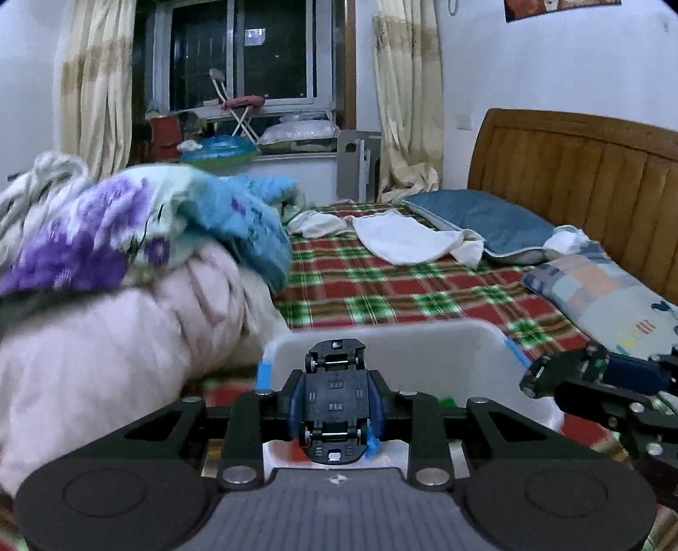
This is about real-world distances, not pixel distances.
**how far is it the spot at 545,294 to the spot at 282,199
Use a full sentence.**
The vector from the spot at 545,294 to the spot at 282,199 has a length of 0.94 m.

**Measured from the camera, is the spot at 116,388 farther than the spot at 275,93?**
No

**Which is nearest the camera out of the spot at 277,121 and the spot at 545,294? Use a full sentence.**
Comparing the spot at 277,121 and the spot at 545,294, the smaller distance from the camera belongs to the spot at 545,294.

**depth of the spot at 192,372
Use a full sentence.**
The distance between the lens and the spot at 192,372 is 0.42 m.

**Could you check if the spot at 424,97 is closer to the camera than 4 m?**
Yes

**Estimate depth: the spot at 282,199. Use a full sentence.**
In this image, the depth of the spot at 282,199 is roughly 1.20 m.

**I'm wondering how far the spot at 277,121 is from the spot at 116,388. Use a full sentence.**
The 3D distance between the spot at 116,388 and the spot at 277,121 comes to 2.39 m.

